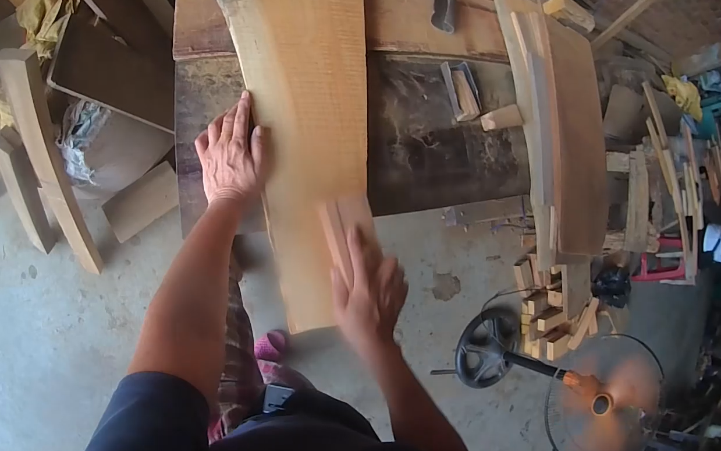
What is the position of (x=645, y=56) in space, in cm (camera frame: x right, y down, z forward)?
(211.4, -114.0, 176.8)

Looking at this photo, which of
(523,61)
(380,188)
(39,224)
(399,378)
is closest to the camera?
(399,378)

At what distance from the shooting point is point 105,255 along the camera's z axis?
38.75 inches

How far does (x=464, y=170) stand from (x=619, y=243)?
4.253 ft

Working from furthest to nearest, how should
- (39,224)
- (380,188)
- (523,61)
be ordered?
1. (39,224)
2. (523,61)
3. (380,188)

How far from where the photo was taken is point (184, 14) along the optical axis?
435mm

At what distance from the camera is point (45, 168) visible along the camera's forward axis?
1.899ft

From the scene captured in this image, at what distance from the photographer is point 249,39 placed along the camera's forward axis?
0.443m

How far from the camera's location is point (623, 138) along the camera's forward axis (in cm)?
151.5

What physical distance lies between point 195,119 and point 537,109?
58.8 centimetres

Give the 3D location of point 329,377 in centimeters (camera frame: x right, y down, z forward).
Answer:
(-11.2, 58.0, 127.3)

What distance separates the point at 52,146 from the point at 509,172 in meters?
0.976

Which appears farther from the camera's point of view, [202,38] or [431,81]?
[431,81]

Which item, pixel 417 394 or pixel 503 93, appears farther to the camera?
pixel 503 93

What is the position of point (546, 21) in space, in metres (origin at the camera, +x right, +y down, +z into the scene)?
(0.398, -0.410, 0.584)

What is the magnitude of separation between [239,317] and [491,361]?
1143 mm

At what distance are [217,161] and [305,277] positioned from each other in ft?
0.664

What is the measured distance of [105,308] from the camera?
0.992m

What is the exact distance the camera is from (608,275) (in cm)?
173.8

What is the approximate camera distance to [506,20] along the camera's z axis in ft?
2.085

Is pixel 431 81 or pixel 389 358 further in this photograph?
pixel 431 81

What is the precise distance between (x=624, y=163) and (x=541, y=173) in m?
1.123

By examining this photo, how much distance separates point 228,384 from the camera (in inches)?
22.13
